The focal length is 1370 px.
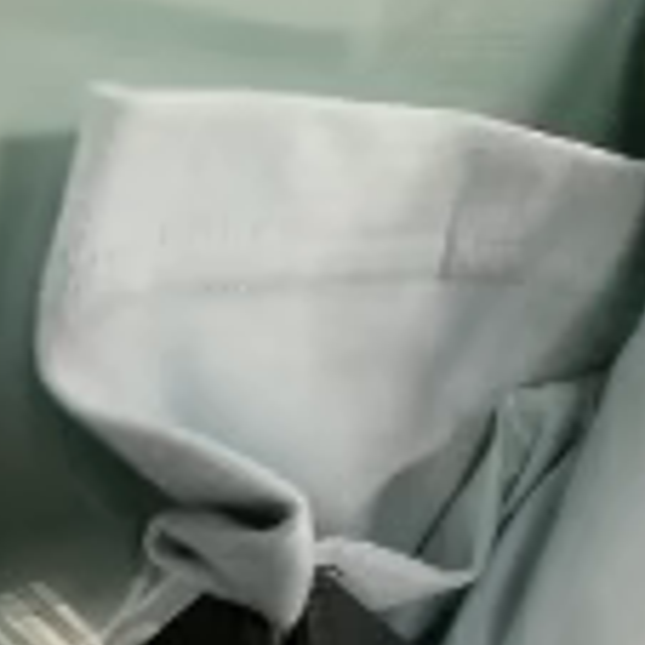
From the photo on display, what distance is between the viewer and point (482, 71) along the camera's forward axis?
0.541 feet

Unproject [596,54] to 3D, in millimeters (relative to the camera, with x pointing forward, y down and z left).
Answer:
(180, -34, -35)

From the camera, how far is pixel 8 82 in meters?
0.120

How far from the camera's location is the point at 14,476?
137 millimetres

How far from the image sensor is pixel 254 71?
0.140m

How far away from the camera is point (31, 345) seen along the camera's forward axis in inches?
5.23

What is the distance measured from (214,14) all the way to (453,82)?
3.9cm

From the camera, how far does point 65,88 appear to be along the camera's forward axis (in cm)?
12.4

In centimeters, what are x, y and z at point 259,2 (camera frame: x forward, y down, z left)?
(13.7, -3.1, 0.6)

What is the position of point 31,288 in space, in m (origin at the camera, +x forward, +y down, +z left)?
(0.130, -0.003, 0.028)

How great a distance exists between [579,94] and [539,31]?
0.014 meters

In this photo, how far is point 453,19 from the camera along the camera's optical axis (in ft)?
0.518

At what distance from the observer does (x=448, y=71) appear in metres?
0.161

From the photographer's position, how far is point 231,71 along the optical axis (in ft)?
0.452
